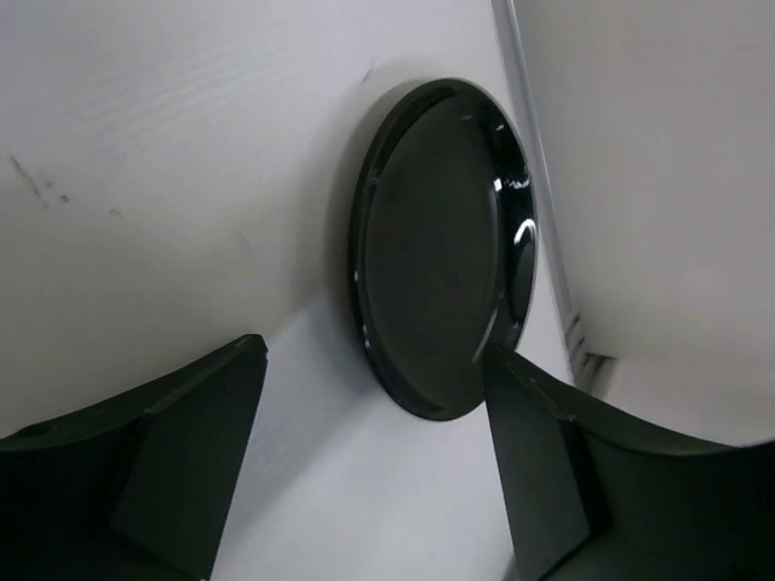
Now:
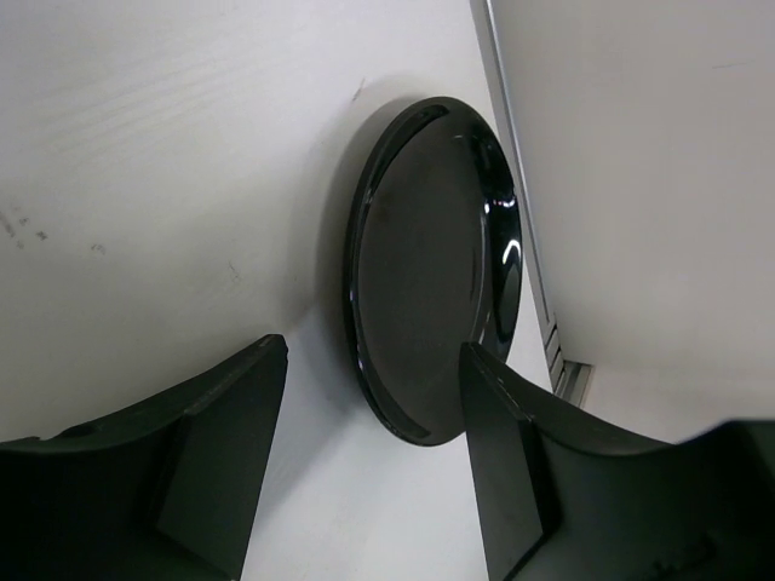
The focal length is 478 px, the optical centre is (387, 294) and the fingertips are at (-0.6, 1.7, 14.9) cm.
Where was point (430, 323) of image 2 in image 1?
[440, 305]
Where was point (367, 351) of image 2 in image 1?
[376, 331]
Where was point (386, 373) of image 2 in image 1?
[396, 352]
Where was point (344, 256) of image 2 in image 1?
[349, 238]
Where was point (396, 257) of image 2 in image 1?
[404, 240]
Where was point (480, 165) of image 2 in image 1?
[490, 146]
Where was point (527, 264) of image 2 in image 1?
[545, 251]
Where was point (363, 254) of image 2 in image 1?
[371, 236]
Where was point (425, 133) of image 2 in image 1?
[433, 113]
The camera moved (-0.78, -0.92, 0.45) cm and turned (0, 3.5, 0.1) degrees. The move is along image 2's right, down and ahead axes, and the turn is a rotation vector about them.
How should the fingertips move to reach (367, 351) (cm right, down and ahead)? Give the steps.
Same point in image 1: (376, 331)
Lens distortion: small
With the camera's turn undone = (376, 331) rotated by (0, -3.5, -0.1) degrees = (347, 331)
Parallax in x = 347 - 367 = -20 px
Pixels from centre = 347 - 387 = -40 px
Depth = (focal length · move right - pixels from centre · move ahead) / parallax = (478 · (-0.78) - (-40) · 0.45) / (-20) = (-372.84 - (-18)) / (-20) = -354.84 / (-20) = 17.7 cm
Right of the camera = (x - centre x) · depth / focal length = (367 - 387) · 17.7 / 478 = -0.7 cm
Down from the camera = (y - centre y) · depth / focal length = (351 - 294) · 17.7 / 478 = 2.1 cm
Offset = (right, down, depth) - fingertips = (-0.7, 2.1, 17.7) - (-0.6, 1.7, 14.9) = (-0.1, 0.4, 2.8) cm
If I closed now, would that point be between the fingertips? no
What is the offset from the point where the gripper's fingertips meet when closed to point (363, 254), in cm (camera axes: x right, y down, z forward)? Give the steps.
Same point in image 1: (371, 236)
Lens distortion: small
With the camera's turn undone = (371, 236) rotated by (0, -3.5, -0.1) degrees = (342, 236)
Parallax in x = 342 - 363 = -21 px
Pixels from centre = 342 - 387 = -45 px
Depth = (focal length · move right - pixels from centre · move ahead) / parallax = (478 · (-0.78) - (-45) · 0.45) / (-21) = (-372.84 - (-20.25)) / (-21) = -352.59 / (-21) = 16.8 cm
Right of the camera = (x - centre x) · depth / focal length = (363 - 387) · 16.8 / 478 = -0.8 cm
Down from the camera = (y - centre y) · depth / focal length = (254 - 294) · 16.8 / 478 = -1.4 cm
Offset = (right, down, depth) - fingertips = (-0.8, -1.4, 16.8) - (-0.6, 1.7, 14.9) = (-0.2, -3.1, 1.9) cm
If I closed now, would that point be between the fingertips? no
